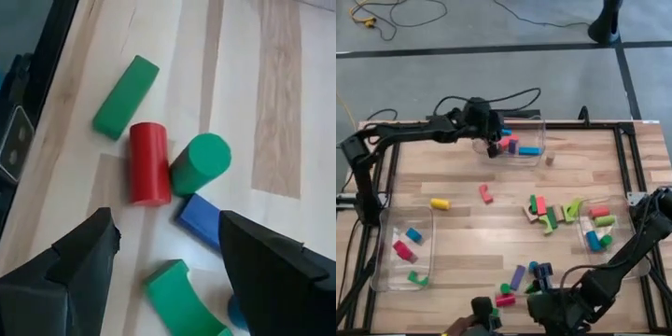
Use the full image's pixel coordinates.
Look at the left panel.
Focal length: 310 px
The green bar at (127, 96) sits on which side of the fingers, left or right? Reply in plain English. To center on the green bar at (127, 96), the arm must translate left.
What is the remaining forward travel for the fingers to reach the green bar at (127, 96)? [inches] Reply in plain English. Moving straight along its axis, the tool tip reaches the level of the green bar at (127, 96) after 6.2 inches.
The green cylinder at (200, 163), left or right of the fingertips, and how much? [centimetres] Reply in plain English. The side-to-side move that centers the gripper on the green cylinder at (200, 163) is 2.7 centimetres right.
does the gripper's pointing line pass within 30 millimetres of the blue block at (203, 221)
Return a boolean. false
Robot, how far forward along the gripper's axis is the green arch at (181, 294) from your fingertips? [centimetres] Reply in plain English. Looking down the gripper's axis, the fingertips are behind the green arch at (181, 294) by 7.2 centimetres.
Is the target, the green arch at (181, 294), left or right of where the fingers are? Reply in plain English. Horizontally, the green arch at (181, 294) is offset from the gripper to the right.
